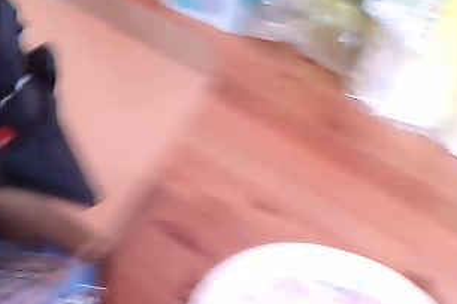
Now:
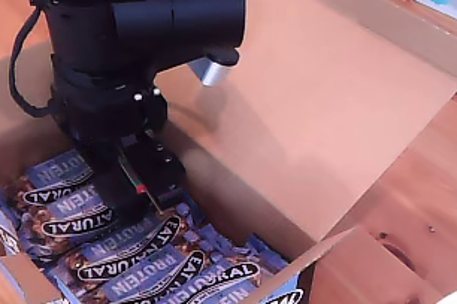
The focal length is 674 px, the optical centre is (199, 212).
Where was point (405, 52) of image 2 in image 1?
[159, 54]
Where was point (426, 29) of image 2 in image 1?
[174, 31]
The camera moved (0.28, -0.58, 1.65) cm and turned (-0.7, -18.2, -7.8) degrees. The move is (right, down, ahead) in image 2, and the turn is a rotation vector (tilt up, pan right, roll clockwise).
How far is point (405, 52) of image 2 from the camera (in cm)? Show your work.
Match in image 1: (159, 54)
Lens distortion: small
Without the rotation = (159, 54) rotated by (0.7, 18.2, 7.8) degrees = (400, 50)
Disparity in x = 400 - 405 = -5 px, too small to triangulate
Estimated depth ≈ 45.0 cm
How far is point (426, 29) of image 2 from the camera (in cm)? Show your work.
Match in image 1: (174, 31)
Lens distortion: small
Without the rotation = (174, 31) rotated by (0.7, 18.2, 7.8) degrees = (420, 27)
Disparity in x = 420 - 426 = -6 px, too small to triangulate
Estimated depth ≈ 43.2 cm
